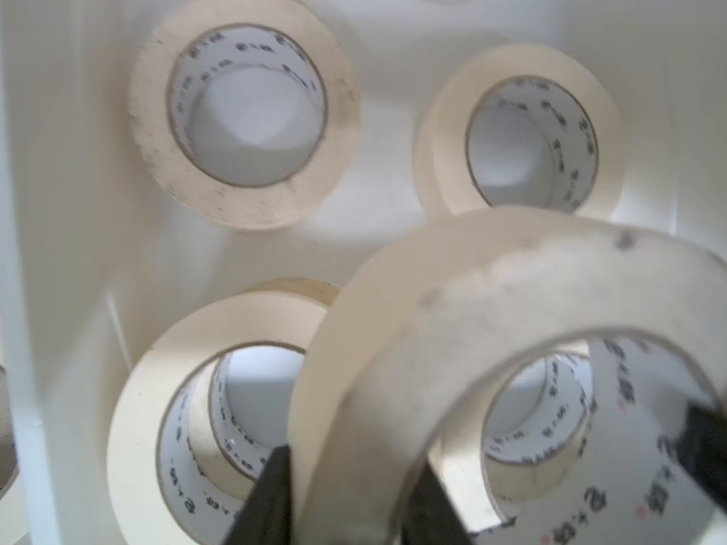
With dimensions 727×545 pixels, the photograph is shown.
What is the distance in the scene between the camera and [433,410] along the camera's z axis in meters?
0.071

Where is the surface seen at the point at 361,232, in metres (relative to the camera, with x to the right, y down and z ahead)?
(-0.002, -0.024, 0.238)

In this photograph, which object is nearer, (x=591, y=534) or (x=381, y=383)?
(x=381, y=383)

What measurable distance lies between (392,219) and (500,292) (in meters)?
0.177

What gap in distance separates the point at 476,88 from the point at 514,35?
0.078m

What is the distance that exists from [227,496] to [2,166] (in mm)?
157

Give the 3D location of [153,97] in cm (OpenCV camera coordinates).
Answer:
(-10.5, -8.2, 18.5)

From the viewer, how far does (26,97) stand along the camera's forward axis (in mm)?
138

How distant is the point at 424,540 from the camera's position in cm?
7.2

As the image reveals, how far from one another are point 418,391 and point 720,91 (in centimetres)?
23.7

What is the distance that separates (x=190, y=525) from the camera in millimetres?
155

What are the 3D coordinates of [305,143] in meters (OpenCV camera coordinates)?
(-0.036, -0.075, 0.234)

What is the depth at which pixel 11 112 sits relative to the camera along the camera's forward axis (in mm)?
130

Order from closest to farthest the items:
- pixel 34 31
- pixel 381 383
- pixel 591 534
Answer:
pixel 381 383 < pixel 591 534 < pixel 34 31

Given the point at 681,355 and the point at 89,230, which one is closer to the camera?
the point at 681,355

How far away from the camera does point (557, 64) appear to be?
221 millimetres

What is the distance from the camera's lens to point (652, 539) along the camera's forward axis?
106mm

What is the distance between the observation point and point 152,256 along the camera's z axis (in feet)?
0.686

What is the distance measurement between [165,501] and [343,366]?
0.126 metres

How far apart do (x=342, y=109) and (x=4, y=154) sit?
0.141 meters

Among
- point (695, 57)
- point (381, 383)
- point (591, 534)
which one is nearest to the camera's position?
point (381, 383)

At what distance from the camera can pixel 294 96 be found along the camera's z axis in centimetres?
23.3

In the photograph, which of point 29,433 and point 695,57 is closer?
point 29,433
